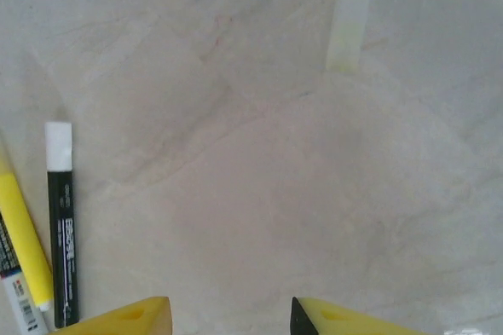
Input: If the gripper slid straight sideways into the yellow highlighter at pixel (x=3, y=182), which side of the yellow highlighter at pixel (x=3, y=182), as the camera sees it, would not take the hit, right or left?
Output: left
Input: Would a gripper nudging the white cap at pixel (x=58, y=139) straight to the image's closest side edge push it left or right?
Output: left
